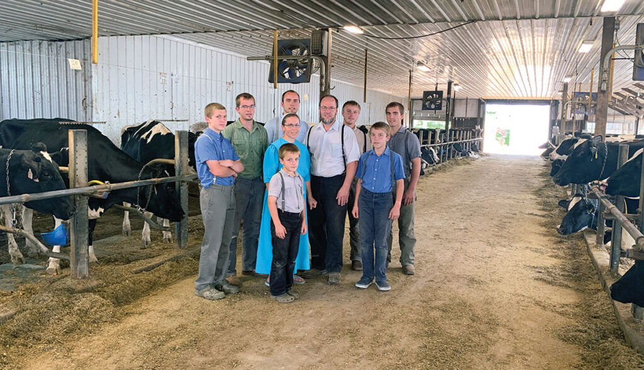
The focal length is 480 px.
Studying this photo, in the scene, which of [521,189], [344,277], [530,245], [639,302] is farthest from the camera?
[521,189]

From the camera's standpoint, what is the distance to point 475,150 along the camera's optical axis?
30609mm

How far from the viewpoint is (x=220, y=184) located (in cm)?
441

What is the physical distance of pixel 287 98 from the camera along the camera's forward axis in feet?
16.0

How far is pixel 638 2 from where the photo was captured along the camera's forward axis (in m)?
7.29

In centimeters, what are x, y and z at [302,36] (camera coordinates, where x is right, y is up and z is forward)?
(-43, 331, 1075)

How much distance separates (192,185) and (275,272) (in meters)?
7.50

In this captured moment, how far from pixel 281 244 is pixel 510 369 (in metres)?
2.15

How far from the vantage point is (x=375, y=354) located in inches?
136

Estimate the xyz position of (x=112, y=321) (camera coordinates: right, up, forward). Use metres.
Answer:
(-1.73, -1.13, 3.98)

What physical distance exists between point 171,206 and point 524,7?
5.96m

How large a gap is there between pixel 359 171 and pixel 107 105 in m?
7.25

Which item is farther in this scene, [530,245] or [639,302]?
[530,245]

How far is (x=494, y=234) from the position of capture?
759cm

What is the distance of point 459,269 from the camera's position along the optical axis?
18.4 feet

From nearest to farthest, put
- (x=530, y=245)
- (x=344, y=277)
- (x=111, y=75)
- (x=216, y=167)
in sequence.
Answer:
(x=216, y=167)
(x=344, y=277)
(x=530, y=245)
(x=111, y=75)

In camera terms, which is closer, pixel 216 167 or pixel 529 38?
pixel 216 167

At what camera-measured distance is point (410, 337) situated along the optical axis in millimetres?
3746

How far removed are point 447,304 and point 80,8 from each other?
7099 mm

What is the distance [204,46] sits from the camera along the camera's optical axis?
39.8 ft

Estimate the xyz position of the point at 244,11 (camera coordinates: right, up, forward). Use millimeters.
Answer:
(-1271, 2846, 7895)

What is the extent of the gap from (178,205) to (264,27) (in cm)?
446

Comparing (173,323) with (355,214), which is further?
(355,214)
